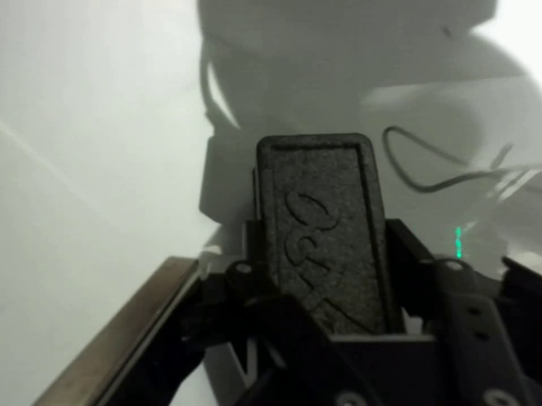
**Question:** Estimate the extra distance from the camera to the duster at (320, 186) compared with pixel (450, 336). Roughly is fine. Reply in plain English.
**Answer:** The additional distance from the camera to the duster at (320, 186), beyond pixel (450, 336), is 0.08 m.

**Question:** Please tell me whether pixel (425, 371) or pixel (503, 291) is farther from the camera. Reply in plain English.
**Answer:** Between pixel (425, 371) and pixel (503, 291), the more distant from the lens is pixel (503, 291).

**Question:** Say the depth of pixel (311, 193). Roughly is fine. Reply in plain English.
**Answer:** From where the picture was taken, pixel (311, 193) is about 0.16 m away.

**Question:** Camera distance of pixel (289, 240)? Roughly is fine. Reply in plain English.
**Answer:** Pixel (289, 240) is at a depth of 0.16 m.

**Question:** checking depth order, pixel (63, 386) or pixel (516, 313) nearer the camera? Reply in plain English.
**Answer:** Measured from the camera, the closer of pixel (63, 386) and pixel (516, 313) is pixel (63, 386).

